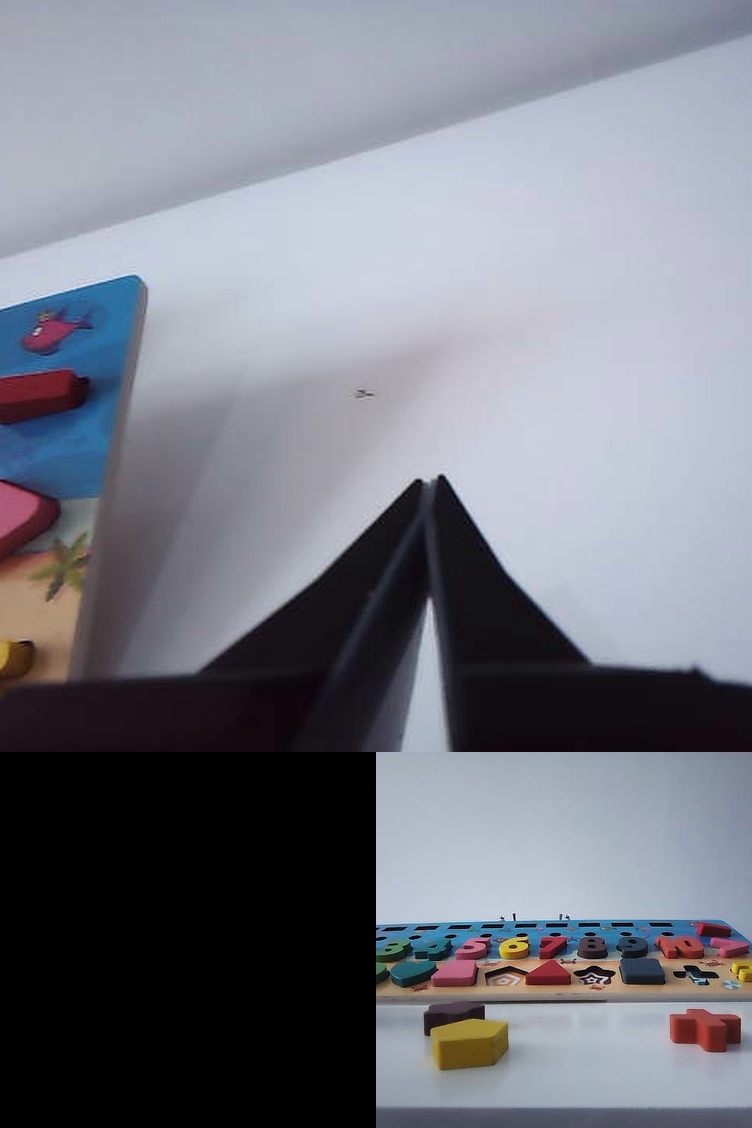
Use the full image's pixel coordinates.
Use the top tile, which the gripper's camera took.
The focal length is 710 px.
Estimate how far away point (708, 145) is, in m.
0.394
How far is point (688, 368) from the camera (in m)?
0.261
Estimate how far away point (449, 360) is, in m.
0.306
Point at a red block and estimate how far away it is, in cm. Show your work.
Location: (32, 394)
Opposite edges: (30, 373), (36, 416)
Span in pixels = √((36 - 30)² + (416 - 373)²) = 43 px
Actual span ≈ 1.6 cm
Distance from the camera = focal length · actual span / span in pixels = 710 · 1.6 / 43 = 26.4 cm
